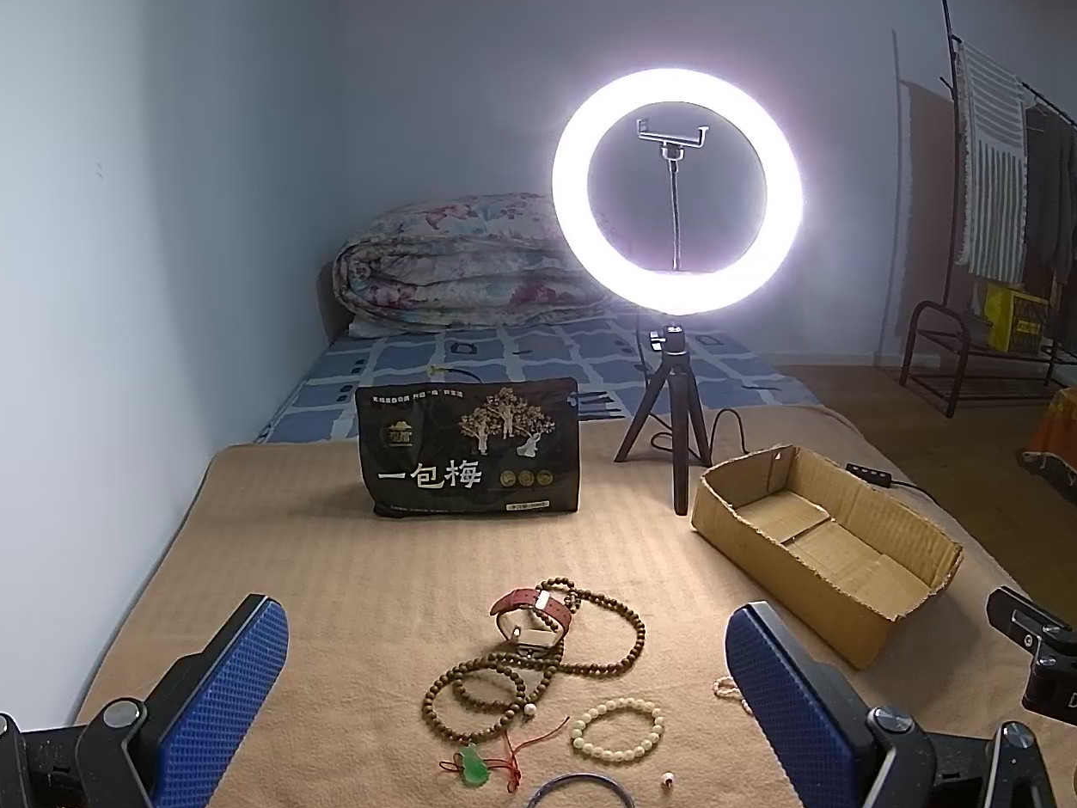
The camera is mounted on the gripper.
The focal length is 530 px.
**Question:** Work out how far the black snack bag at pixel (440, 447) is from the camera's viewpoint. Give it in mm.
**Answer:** About 555 mm.

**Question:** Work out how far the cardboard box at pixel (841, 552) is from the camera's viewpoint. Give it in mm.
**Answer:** About 463 mm.

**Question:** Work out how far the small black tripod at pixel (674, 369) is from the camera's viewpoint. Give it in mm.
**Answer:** About 556 mm.

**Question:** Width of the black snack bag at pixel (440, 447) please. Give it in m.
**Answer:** That'd be about 0.140 m.

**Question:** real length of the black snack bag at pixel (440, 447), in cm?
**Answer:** I'd guess 23.3 cm.

